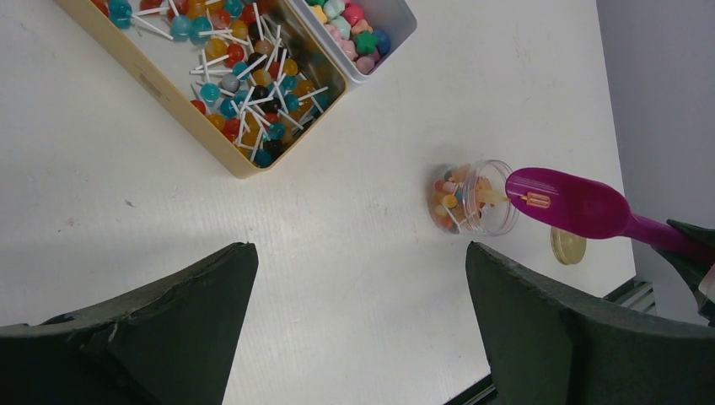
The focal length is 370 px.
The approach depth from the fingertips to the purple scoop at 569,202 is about 15 centimeters.
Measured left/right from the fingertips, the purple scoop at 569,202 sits 20 centimeters right.
